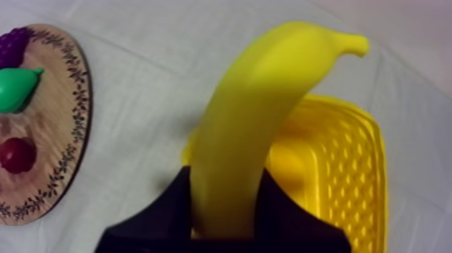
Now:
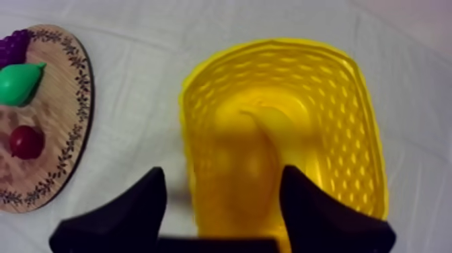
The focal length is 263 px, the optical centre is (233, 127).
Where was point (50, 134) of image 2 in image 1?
[42, 149]
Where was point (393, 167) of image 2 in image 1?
[393, 218]
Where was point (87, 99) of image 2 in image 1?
[84, 118]
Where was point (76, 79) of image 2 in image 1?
[74, 94]
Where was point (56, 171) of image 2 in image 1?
[47, 190]
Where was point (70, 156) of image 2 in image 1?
[62, 177]
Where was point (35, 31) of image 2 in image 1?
[36, 31]
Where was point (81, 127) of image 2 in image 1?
[75, 148]
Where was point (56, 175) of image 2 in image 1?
[47, 194]
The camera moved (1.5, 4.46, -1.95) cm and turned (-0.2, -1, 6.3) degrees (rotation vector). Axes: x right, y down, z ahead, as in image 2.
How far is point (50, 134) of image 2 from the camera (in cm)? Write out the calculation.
Same point in image 1: (42, 149)
Lens distortion: too large to triangulate
Depth ≈ 30.0 cm
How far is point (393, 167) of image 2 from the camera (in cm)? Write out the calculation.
Same point in image 1: (393, 218)
Lens distortion: too large to triangulate
Depth ≈ 31.6 cm
